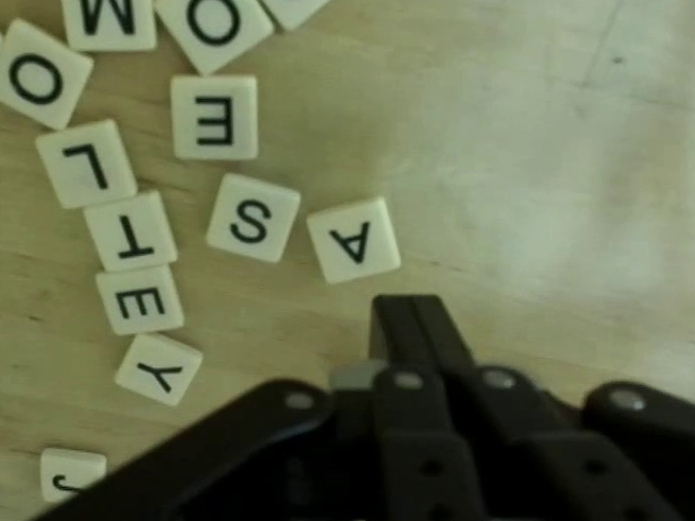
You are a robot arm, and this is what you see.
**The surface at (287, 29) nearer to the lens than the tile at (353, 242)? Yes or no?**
yes

